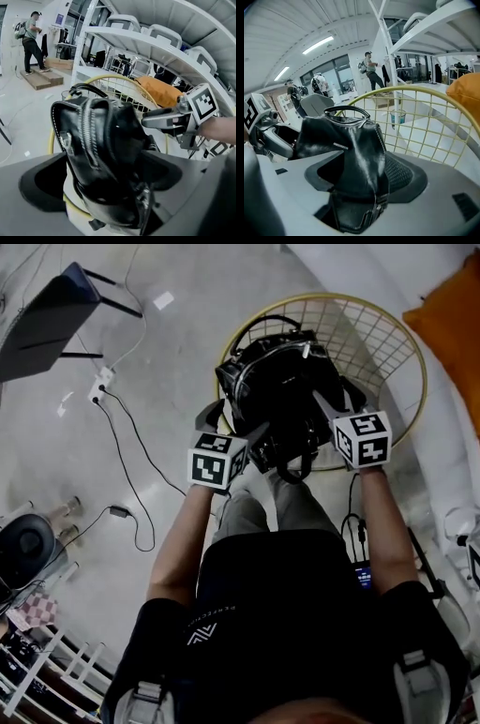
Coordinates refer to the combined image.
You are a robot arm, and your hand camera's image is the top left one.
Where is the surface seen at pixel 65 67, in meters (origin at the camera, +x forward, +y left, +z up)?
(1.933, 1.680, 1.714)

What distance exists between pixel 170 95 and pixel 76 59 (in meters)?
0.83

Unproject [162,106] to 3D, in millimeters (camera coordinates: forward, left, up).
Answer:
(501, -294, 72)

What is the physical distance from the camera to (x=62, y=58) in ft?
5.87

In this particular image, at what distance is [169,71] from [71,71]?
9.091ft

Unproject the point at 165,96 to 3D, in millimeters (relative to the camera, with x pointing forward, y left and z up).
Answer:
(428, -277, 119)

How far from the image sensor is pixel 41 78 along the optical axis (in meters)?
1.32

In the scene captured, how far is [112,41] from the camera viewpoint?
0.69m

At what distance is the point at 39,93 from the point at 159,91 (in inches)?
73.53

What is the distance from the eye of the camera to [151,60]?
0.88 metres

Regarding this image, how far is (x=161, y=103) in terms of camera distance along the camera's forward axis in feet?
1.55

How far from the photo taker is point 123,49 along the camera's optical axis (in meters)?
0.92

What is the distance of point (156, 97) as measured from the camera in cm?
44.1

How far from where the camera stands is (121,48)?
0.91m

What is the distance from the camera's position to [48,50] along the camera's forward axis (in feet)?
6.44
